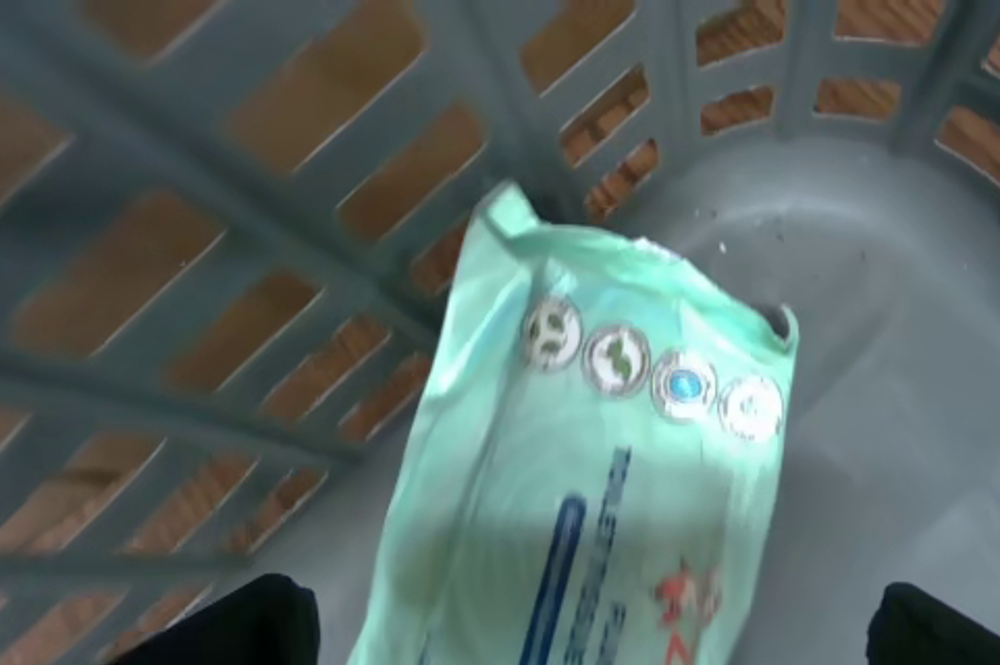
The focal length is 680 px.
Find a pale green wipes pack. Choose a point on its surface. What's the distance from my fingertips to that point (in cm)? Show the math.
Where the fingertips would meet: at (580, 615), depth ≈ 9.5 cm
Pale green wipes pack: at (581, 506), depth ≈ 12.8 cm
Ahead = object depth - fingertip depth = 12.8 - 9.5 = 3.3 cm
Right of the fingertips ≈ 0.0 cm
Down from the fingertips ≈ -0.9 cm
Distance = √(ahead² + right² + down²) = √(3.3² + 0.0² + (-0.9)²) = 3.4 cm
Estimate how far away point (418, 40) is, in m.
0.085
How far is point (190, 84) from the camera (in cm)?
7.1
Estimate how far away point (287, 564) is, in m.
0.163
